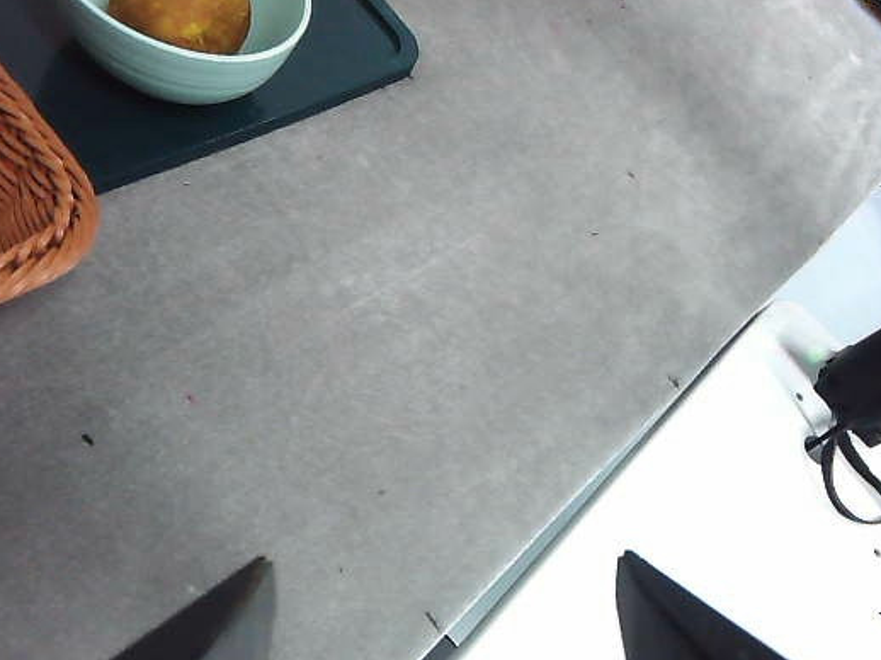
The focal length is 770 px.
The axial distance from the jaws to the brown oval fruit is 29.8 cm.
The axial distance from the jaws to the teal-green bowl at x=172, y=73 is 26.7 cm.
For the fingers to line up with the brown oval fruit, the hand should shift 11.6 cm left.
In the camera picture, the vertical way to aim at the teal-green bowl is up.
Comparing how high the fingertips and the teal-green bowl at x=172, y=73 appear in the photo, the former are lower.
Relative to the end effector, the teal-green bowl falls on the left.
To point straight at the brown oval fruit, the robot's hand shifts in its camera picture up.
